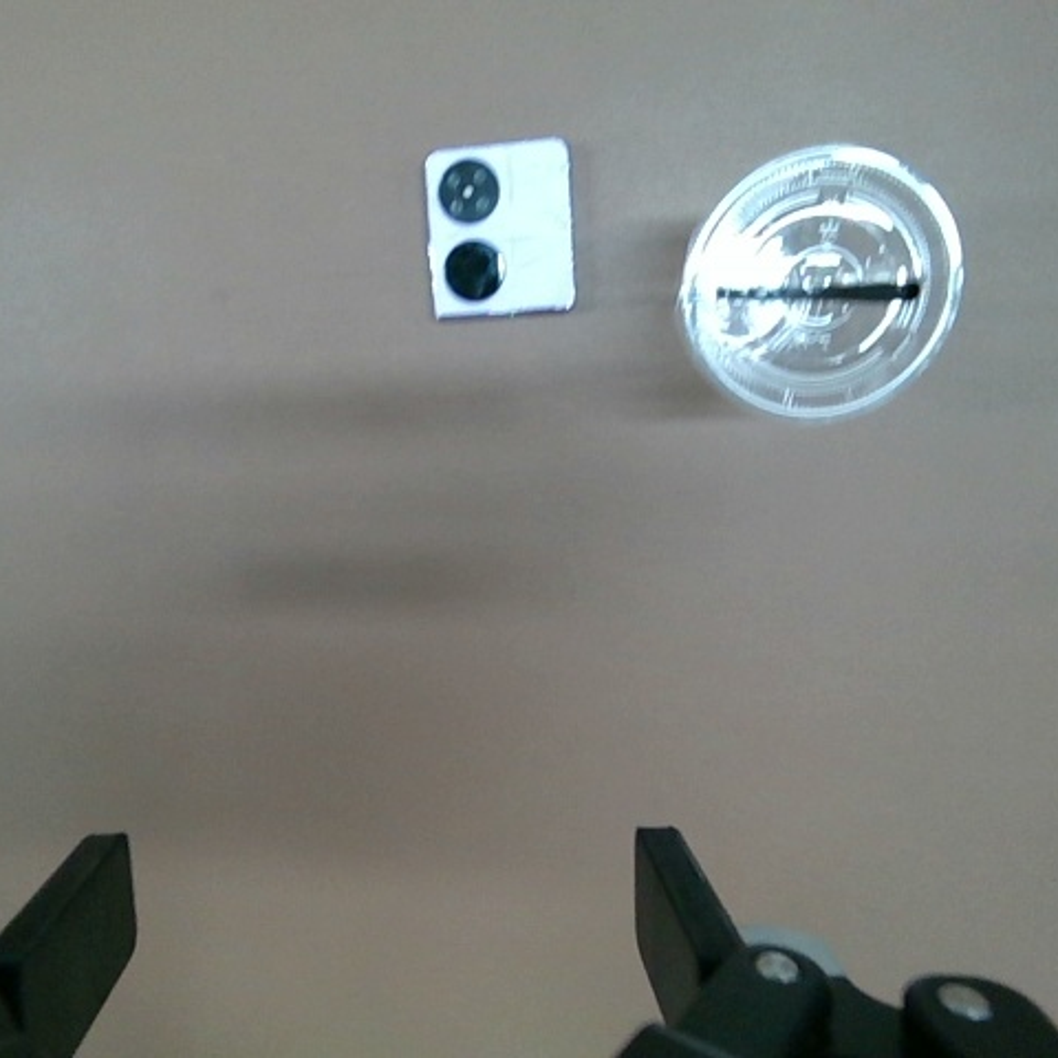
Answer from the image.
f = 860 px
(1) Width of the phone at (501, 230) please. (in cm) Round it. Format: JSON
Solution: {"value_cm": 8}
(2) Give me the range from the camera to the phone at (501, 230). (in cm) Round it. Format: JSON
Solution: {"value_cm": 45}
